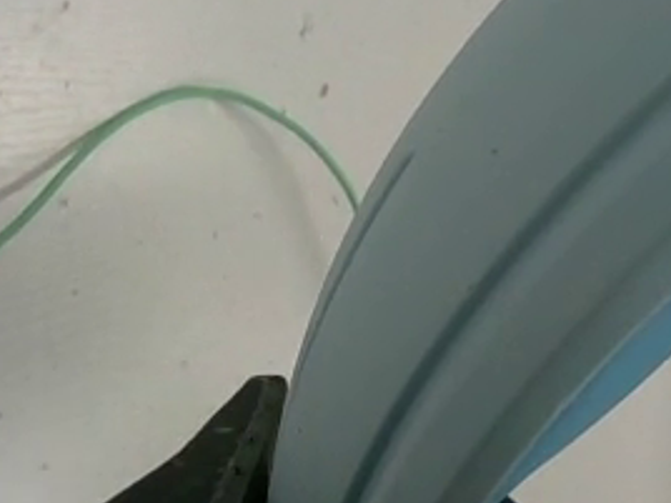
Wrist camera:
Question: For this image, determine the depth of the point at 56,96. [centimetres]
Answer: 31.5 centimetres

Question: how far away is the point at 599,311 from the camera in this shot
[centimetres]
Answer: 6.7 centimetres

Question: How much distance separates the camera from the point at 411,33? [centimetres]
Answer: 44.2 centimetres

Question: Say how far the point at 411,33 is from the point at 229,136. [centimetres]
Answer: 11.6 centimetres

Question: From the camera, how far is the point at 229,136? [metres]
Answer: 0.372 metres

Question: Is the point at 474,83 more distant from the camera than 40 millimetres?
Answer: Yes

